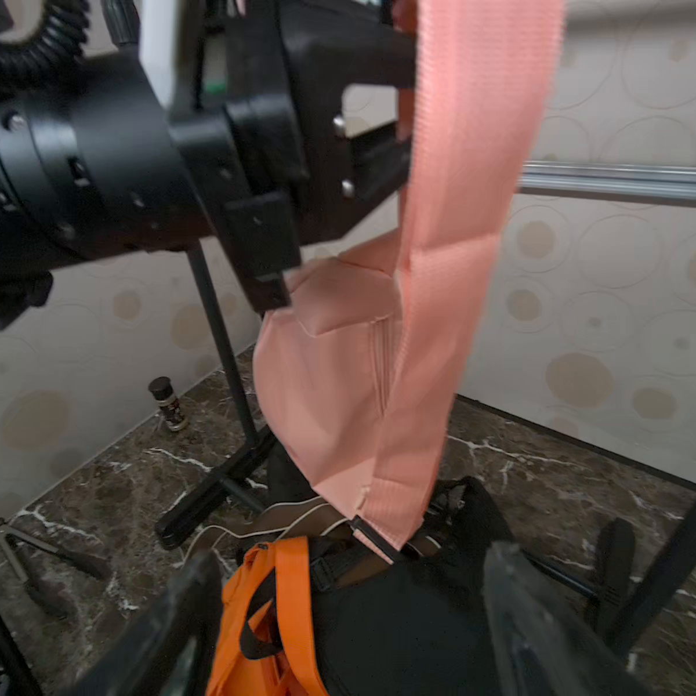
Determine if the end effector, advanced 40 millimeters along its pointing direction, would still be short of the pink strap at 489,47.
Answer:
yes
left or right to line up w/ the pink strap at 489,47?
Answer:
right
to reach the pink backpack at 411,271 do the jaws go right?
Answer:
yes
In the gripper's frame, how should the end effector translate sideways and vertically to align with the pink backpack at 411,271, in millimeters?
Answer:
18 millimeters to the right and 52 millimeters up
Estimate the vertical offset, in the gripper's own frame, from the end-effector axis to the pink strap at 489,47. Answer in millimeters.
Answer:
107 millimeters up
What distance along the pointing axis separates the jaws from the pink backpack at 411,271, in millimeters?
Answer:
60 millimeters
